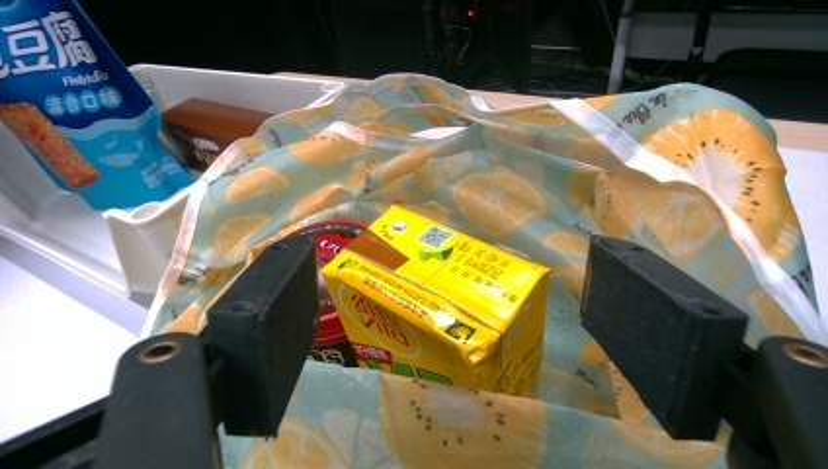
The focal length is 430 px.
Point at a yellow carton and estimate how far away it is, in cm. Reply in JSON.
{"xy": [438, 298], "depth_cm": 12.3}
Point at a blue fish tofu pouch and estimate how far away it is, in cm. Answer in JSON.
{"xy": [79, 112], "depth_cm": 33.2}
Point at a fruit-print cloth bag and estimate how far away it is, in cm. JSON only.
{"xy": [528, 180], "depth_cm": 20.1}
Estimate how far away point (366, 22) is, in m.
1.512
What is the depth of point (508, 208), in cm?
20.7
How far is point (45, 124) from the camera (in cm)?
34.1
